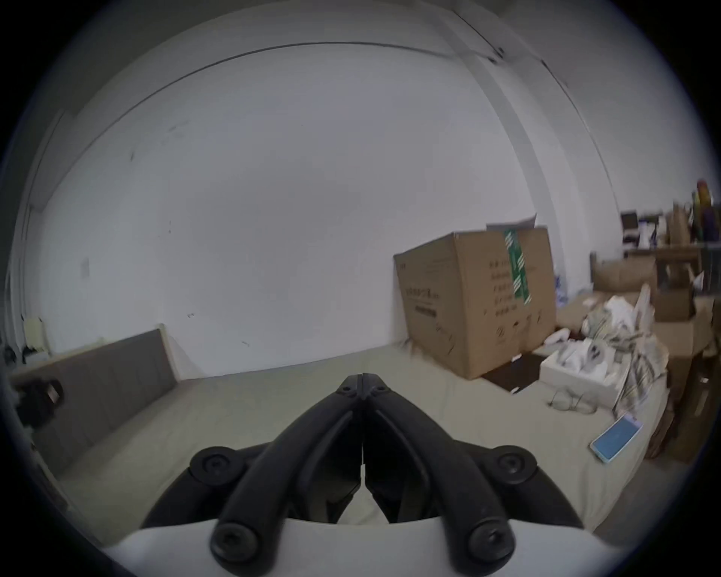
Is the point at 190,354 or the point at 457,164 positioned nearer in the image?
the point at 190,354

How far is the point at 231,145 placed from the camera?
998mm

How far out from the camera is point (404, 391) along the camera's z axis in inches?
25.63

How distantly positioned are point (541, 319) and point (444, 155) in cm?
122.9

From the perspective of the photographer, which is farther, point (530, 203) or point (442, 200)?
point (530, 203)

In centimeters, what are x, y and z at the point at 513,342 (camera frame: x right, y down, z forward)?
(55.6, 19.4, 63.0)

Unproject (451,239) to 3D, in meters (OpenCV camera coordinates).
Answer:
(0.280, -0.153, 0.607)

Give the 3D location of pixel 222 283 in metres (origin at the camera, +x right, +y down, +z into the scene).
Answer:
(-0.770, -0.032, 1.032)

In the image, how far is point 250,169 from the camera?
1.033 metres

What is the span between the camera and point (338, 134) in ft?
3.666

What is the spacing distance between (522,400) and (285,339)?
3.575 feet

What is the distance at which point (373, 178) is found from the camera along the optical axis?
116.3 cm

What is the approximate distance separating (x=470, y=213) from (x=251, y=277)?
1447 millimetres

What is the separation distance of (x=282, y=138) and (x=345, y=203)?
611mm

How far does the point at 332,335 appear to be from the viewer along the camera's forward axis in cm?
114.5

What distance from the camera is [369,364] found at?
947mm

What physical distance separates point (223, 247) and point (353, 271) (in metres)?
0.751

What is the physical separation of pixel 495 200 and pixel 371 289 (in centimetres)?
120.2

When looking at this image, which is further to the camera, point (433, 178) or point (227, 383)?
point (433, 178)

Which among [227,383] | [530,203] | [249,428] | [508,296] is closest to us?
[249,428]

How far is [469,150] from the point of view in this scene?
1289 millimetres

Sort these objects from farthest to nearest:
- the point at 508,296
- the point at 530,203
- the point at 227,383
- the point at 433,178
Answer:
the point at 530,203 > the point at 433,178 > the point at 227,383 > the point at 508,296

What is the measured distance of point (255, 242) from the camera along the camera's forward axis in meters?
1.060
